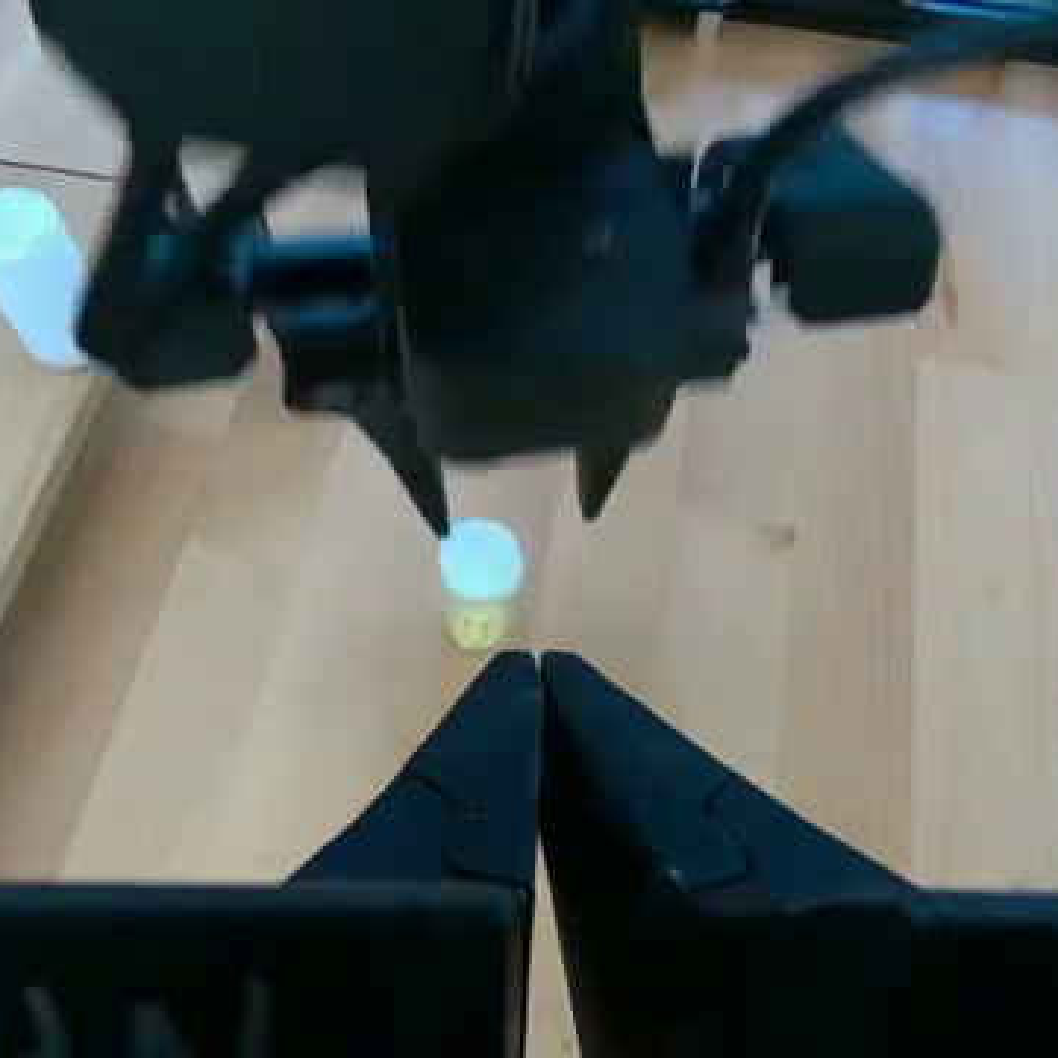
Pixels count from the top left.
To grasp the bottle at <480, 583>, the gripper must open about 2.5 cm.
